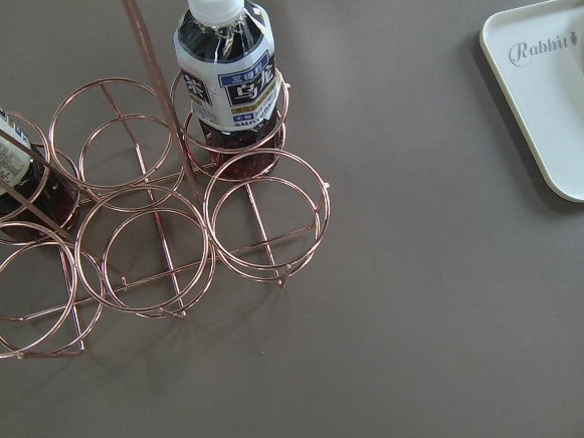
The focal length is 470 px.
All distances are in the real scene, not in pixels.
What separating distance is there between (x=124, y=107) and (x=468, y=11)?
38.2 cm

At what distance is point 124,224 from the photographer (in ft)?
1.372

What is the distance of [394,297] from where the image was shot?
42.4 centimetres

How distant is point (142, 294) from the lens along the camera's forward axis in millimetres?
409

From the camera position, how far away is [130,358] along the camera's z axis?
39.5 centimetres

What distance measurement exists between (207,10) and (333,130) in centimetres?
23.4

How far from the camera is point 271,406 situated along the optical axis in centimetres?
39.3

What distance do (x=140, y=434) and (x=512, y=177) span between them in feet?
1.351

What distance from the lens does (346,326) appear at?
1.359 ft

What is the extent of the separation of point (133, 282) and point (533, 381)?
1.185 feet

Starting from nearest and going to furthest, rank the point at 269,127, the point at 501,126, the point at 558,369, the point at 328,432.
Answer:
the point at 269,127, the point at 328,432, the point at 558,369, the point at 501,126

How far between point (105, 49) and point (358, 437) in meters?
0.438

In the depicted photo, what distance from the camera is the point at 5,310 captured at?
0.398 meters

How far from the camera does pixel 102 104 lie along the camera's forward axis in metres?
0.453

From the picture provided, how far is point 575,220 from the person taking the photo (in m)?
0.457

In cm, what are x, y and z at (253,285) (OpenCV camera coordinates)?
(-3.4, 6.0, 41.8)

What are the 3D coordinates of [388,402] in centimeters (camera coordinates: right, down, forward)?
(8.2, 15.6, 40.0)

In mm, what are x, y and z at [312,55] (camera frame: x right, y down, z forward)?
(21, -170, 485)

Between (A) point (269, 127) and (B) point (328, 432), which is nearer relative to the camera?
(A) point (269, 127)

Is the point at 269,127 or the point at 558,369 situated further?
the point at 558,369

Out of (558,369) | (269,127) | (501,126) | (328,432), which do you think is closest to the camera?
(269,127)

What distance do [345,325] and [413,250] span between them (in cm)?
9.5

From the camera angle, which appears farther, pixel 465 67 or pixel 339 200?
pixel 465 67
